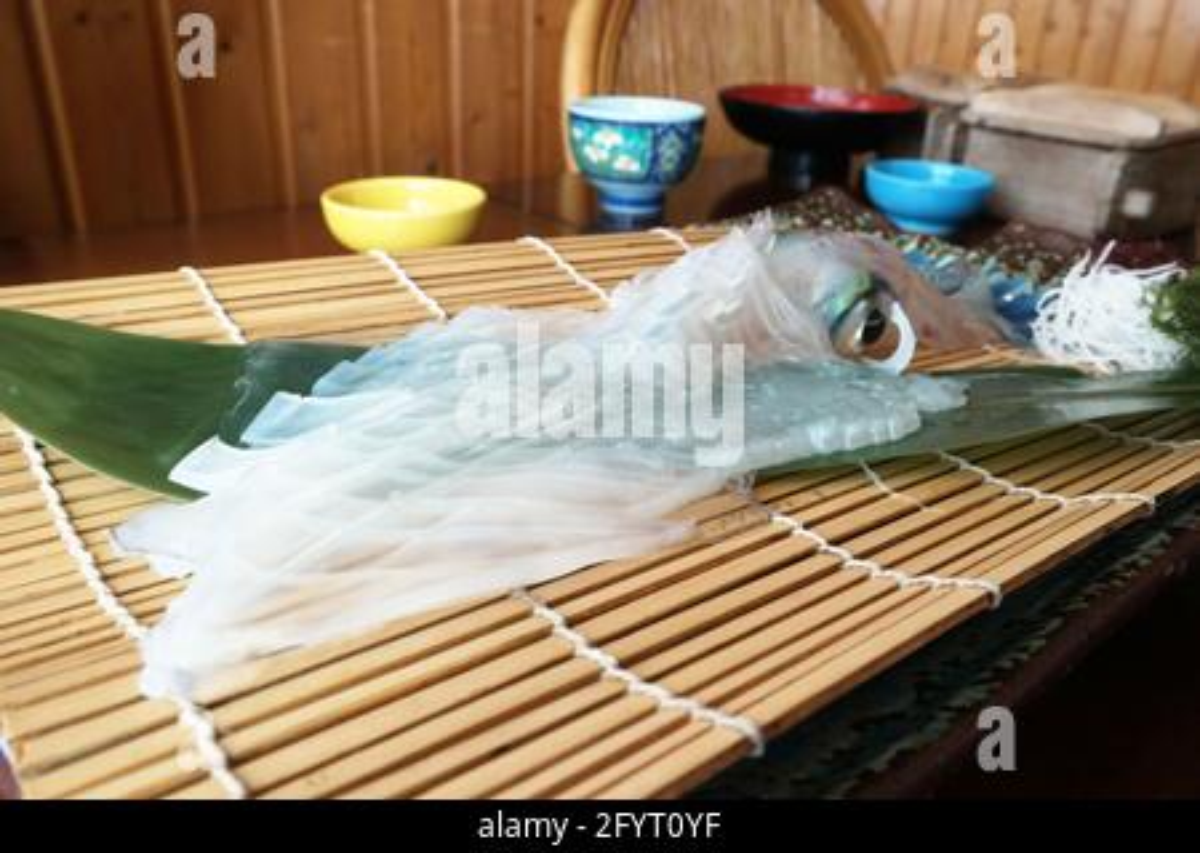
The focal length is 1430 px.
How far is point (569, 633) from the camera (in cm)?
45.1
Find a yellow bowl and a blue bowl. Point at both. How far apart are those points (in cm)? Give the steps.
Yellow bowl: pixel (401, 211), depth: about 77.6 cm
Blue bowl: pixel (636, 150), depth: about 84.0 cm
Difference in the image plane: about 13.6 cm
Depth difference = 84.0 - 77.6 = 6.4 cm
Distance = sqrt(difference in the image plane^2 + depth difference^2) = sqrt(13.6^2 + 6.4^2) = 15.0 cm
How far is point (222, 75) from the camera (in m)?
1.096
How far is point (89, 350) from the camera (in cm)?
54.7
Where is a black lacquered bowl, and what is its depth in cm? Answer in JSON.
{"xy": [817, 126], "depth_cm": 94.8}
